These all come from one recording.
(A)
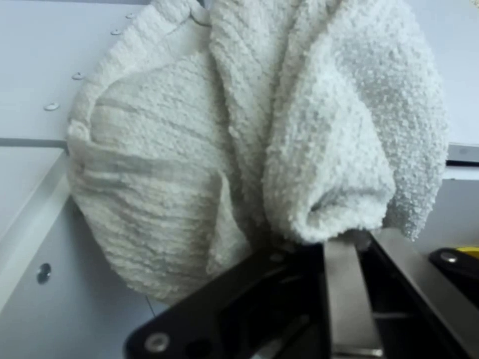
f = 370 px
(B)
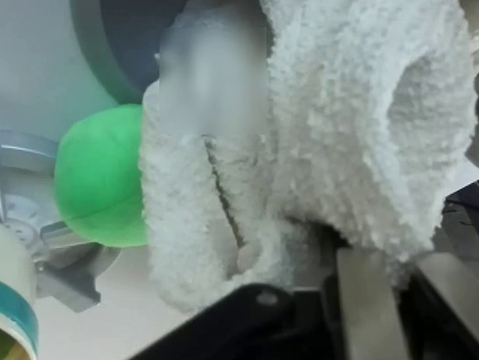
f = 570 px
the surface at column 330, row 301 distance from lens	119 mm
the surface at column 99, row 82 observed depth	258 mm
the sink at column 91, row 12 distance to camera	234 mm
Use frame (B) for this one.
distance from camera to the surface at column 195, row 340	104 mm
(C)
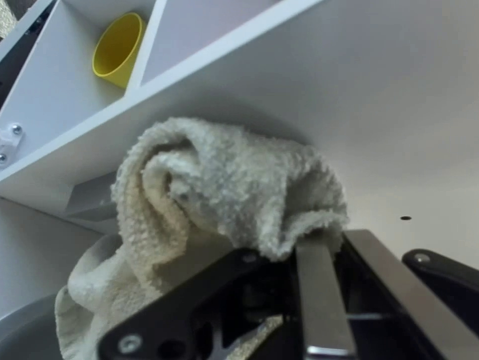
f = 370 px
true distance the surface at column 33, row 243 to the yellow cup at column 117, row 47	244 mm
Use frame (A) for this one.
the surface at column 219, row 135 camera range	135 mm
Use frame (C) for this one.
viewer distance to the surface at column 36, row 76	334 mm
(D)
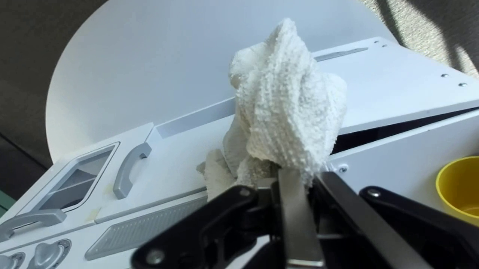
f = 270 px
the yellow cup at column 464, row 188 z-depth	306 mm
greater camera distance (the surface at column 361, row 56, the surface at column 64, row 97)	the surface at column 64, row 97
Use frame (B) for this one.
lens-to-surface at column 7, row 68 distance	234 mm
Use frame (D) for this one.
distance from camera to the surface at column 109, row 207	360 mm
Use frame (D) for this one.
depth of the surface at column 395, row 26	1207 mm
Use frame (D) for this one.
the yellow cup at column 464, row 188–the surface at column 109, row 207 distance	425 mm
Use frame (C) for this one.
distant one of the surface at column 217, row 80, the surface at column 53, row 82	the surface at column 53, row 82
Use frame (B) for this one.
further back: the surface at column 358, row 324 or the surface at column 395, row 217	the surface at column 395, row 217
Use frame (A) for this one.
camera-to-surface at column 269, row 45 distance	131 mm
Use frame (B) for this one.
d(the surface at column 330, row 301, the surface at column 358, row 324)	17 mm
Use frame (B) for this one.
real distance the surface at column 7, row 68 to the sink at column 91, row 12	41 mm
